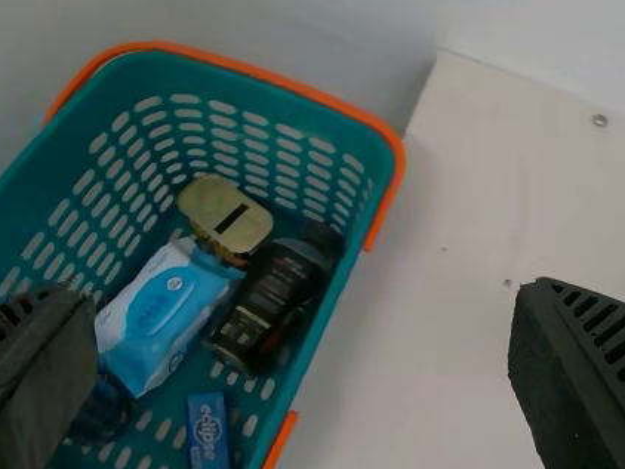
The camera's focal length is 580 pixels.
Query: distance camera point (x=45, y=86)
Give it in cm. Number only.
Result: 56.0
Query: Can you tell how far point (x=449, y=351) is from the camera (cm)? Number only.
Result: 43.8
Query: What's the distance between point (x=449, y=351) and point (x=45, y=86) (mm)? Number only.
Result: 443
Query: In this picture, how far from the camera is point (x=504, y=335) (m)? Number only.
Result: 0.446
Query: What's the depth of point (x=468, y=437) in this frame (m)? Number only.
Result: 0.410
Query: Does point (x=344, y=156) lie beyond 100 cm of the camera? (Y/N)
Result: N.
